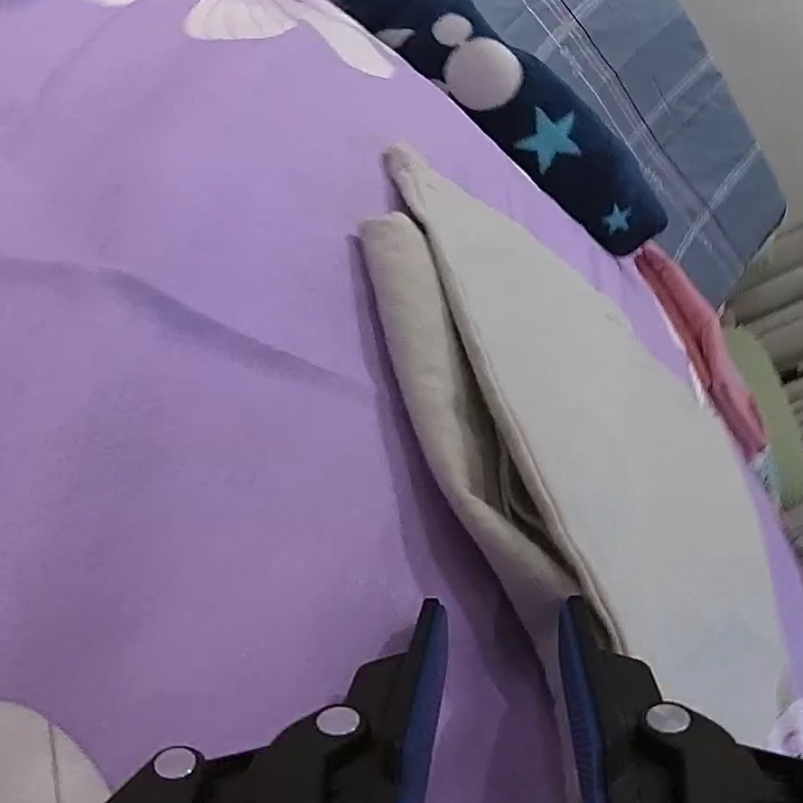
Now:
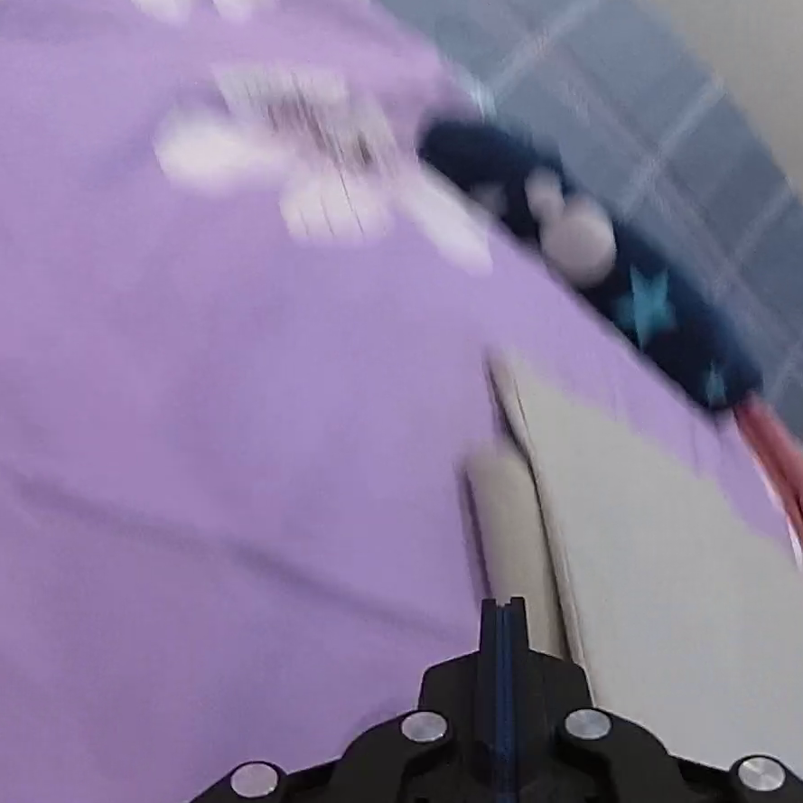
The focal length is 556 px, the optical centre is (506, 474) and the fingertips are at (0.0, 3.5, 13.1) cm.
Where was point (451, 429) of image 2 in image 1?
[345, 204]
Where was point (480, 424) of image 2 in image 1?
[376, 204]
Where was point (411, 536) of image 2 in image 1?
[300, 292]
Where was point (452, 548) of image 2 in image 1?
[345, 307]
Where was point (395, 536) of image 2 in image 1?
[282, 290]
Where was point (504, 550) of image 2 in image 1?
[403, 315]
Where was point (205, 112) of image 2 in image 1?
out of view
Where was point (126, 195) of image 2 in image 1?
[31, 15]
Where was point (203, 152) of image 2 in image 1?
out of view
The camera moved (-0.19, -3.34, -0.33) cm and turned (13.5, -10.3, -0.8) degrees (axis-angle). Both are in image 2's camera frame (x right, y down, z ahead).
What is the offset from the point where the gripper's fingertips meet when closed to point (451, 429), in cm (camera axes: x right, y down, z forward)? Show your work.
In image 1: (345, 204)
Lens distortion: too large to triangulate
Estimated depth ~ 19.7 cm
Right of the camera = (x - centre x) * depth / focal length = (451 - 506) * 19.7 / 556 = -1.9 cm
Down from the camera = (y - centre y) * depth / focal length = (429 - 474) * 19.7 / 556 = -1.6 cm
From the fingertips = (right, down, depth) - fingertips = (-1.9, -1.6, 19.7) - (0.0, 3.5, 13.1) = (-1.9, -5.1, 6.6) cm
Between the fingers? no
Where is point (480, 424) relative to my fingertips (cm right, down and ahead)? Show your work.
In image 1: (376, 204)
Lens distortion: too large to triangulate
Estimated depth ~ 21.0 cm
Right of the camera = (x - centre x) * depth / focal length = (480 - 506) * 21.0 / 556 = -1.0 cm
Down from the camera = (y - centre y) * depth / focal length = (424 - 474) * 21.0 / 556 = -1.9 cm
From the fingertips = (right, down, depth) - fingertips = (-1.0, -1.9, 21.0) - (0.0, 3.5, 13.1) = (-1.0, -5.4, 7.9) cm
Between the fingers? no
